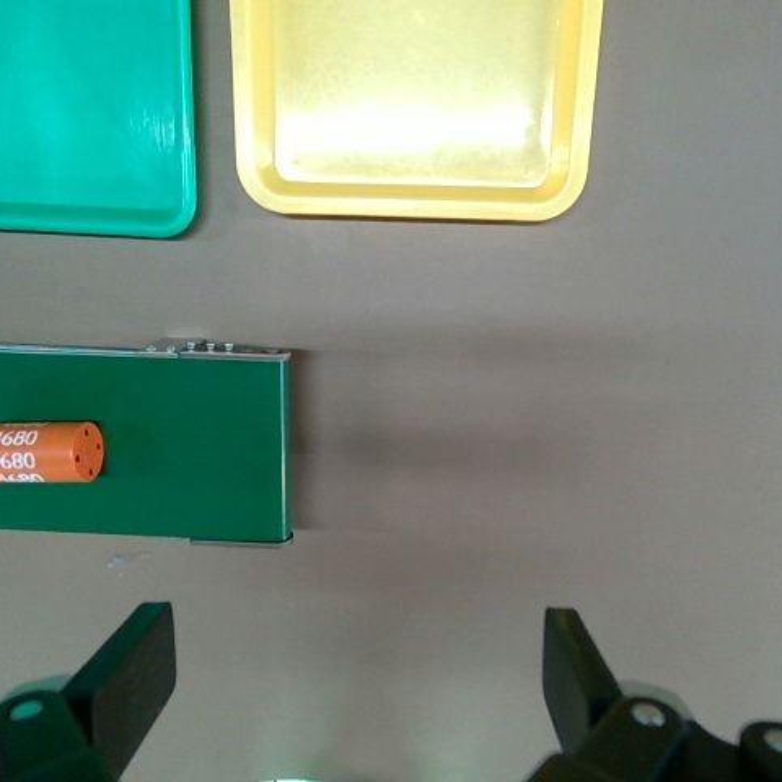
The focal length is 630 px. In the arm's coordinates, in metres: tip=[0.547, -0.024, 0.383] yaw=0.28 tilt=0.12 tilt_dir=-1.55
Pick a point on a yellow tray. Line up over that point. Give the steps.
Yellow tray: pixel (382, 106)
Going straight down, the gripper lands at: (402, 361)
Error right in the picture ≈ -0.013 m
Error up in the picture ≈ 0.201 m
Picture right, in the arm's axes = (cos(yaw), sin(yaw)) = (cos(0.28), sin(0.28)) = (0.961, 0.276)
Picture up, in the arm's axes = (-sin(yaw), cos(yaw)) = (-0.276, 0.961)
Move = error right × picture right + error up × picture up = -0.013 × (0.961, 0.276) + 0.201 × (-0.276, 0.961) = (-0.068, 0.190) m
Goal = tip + move = (0.547, -0.024) + (-0.068, 0.190) = (0.479, 0.166) m
Distance to move = √((-0.068)² + 0.190²) = 0.202 m
Lined up before moving (within 0.02 m)? 0.202 ≥ 0.02, so no
